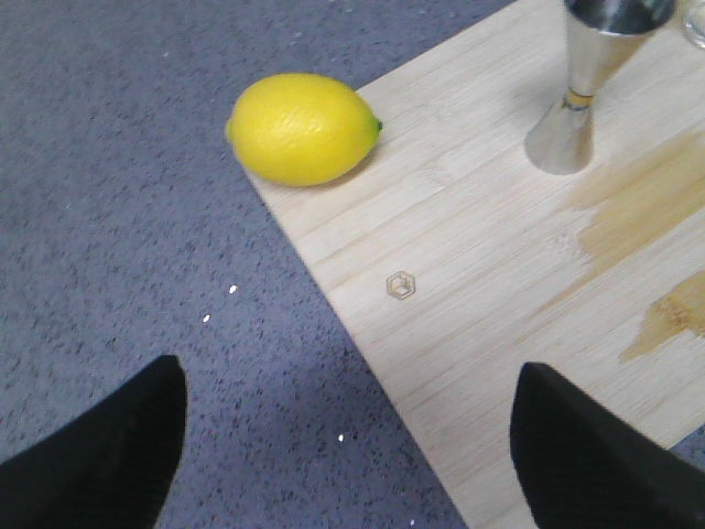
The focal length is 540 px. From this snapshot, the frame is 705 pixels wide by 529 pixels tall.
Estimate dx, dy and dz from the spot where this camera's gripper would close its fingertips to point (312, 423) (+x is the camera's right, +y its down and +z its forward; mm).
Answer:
(-22, 67, 184)

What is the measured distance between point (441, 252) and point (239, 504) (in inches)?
6.84

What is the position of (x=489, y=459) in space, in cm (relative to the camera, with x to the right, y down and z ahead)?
(6.7, 10.6, 26.8)

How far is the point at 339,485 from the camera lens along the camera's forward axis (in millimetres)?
286

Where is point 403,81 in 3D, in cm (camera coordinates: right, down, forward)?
(3.5, -11.1, 37.3)

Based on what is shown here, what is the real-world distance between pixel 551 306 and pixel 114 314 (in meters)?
0.260

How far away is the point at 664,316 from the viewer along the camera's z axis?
0.289 meters

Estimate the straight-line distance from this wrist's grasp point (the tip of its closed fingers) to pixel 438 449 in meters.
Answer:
0.176

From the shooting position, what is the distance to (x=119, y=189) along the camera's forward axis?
1.245 ft

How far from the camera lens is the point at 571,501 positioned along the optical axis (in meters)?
0.090

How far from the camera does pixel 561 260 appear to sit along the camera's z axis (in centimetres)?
30.7

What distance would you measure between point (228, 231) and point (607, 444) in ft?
0.989

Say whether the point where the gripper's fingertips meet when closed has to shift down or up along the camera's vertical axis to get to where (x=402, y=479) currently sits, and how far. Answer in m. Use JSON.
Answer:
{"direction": "down", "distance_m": 0.090}

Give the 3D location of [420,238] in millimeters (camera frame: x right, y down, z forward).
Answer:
(40, -2, 321)

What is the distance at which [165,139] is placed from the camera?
0.395 metres

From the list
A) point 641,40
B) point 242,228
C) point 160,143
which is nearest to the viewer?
point 641,40

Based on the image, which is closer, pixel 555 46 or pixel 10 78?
pixel 555 46

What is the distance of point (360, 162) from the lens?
348mm

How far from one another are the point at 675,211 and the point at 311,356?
225mm

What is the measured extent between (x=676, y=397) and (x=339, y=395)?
0.563ft

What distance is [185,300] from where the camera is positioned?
0.339m

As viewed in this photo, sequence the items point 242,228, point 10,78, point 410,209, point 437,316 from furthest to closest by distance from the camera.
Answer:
1. point 10,78
2. point 242,228
3. point 410,209
4. point 437,316

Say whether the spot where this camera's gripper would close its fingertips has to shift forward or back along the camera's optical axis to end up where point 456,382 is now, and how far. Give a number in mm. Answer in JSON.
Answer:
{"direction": "forward", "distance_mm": 168}

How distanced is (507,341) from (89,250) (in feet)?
0.884

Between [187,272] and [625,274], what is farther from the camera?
[187,272]

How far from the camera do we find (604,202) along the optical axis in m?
0.321
